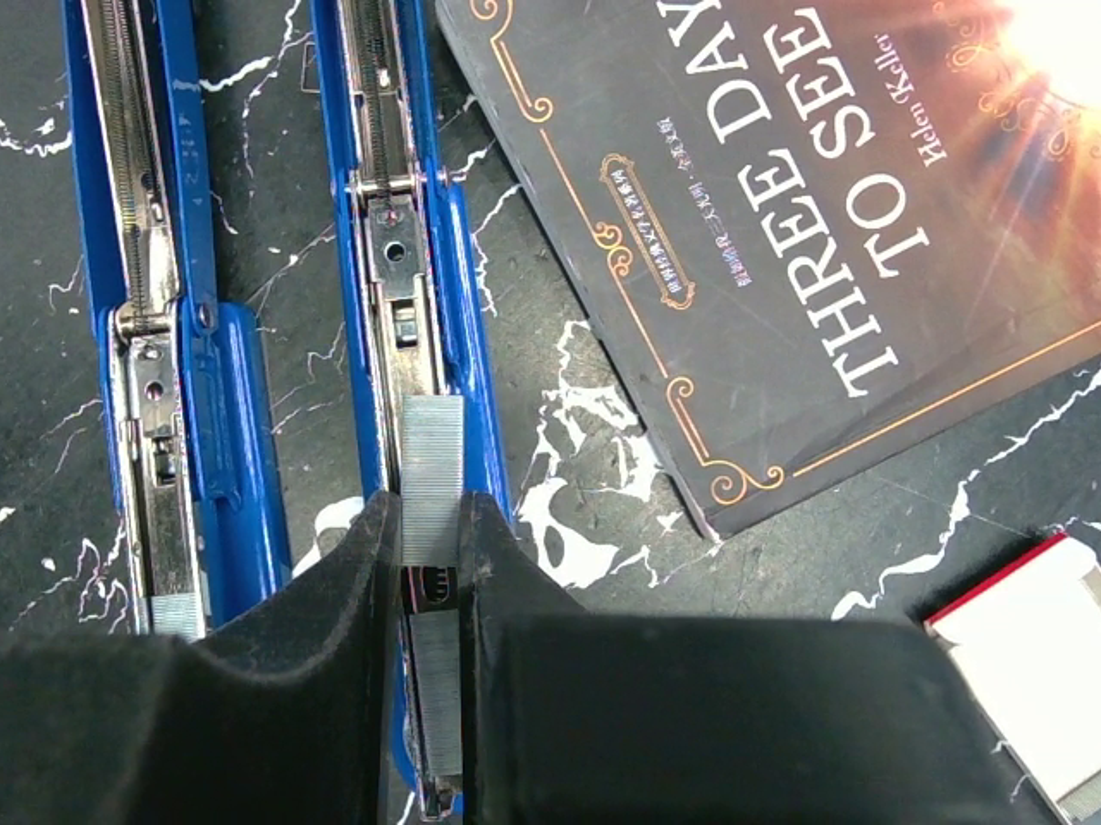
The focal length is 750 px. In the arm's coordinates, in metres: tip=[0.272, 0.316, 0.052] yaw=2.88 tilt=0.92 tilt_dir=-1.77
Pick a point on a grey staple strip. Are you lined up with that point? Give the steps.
Grey staple strip: pixel (432, 413)
Spot straight below the gripper: (435, 507)
Gap right in the image ≈ -0.001 m
Gap up in the image ≈ 0.019 m
Image right, in the arm's axes = (cos(yaw), sin(yaw)) = (cos(2.88), sin(2.88)) = (-0.966, 0.259)
Image up, in the arm's axes = (-sin(yaw), cos(yaw)) = (-0.259, -0.966)
Move = gap right × image right + gap up × image up = -0.001 × (-0.966, 0.259) + 0.019 × (-0.259, -0.966) = (-0.004, -0.019) m
Target = tip + move = (0.272, 0.316) + (-0.004, -0.019) = (0.268, 0.297) m
Distance to move = √((-0.004)² + (-0.019)²) = 0.019 m
Lined up (within 0.02 m)? 0.019 < 0.02, so yes
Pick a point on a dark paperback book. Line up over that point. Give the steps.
Dark paperback book: pixel (864, 196)
Spot straight below the gripper: (435, 507)
Gap right in the image ≈ 0.096 m
Gap up in the image ≈ 0.069 m
Image right, in the arm's axes = (cos(yaw), sin(yaw)) = (cos(2.88), sin(2.88)) = (-0.966, 0.259)
Image up, in the arm's axes = (-sin(yaw), cos(yaw)) = (-0.259, -0.966)
Move = gap right × image right + gap up × image up = 0.096 × (-0.966, 0.259) + 0.069 × (-0.259, -0.966) = (-0.111, -0.042) m
Target = tip + move = (0.272, 0.316) + (-0.111, -0.042) = (0.161, 0.274) m
Distance to move = √((-0.111)² + (-0.042)²) = 0.119 m
Lined up before moving (within 0.02 m)? 0.119 ≥ 0.02, so no
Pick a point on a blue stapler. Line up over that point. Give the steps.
Blue stapler: pixel (195, 473)
Spot straight below the gripper: (435, 507)
Gap right in the image ≈ -0.053 m
Gap up in the image ≈ 0.007 m
Image right, in the arm's axes = (cos(yaw), sin(yaw)) = (cos(2.88), sin(2.88)) = (-0.966, 0.259)
Image up, in the arm's axes = (-sin(yaw), cos(yaw)) = (-0.259, -0.966)
Move = gap right × image right + gap up × image up = -0.053 × (-0.966, 0.259) + 0.007 × (-0.259, -0.966) = (0.049, -0.020) m
Target = tip + move = (0.272, 0.316) + (0.049, -0.020) = (0.321, 0.296) m
Distance to move = √(0.049² + (-0.020)²) = 0.053 m
Lined up before moving (within 0.02 m)? 0.053 ≥ 0.02, so no
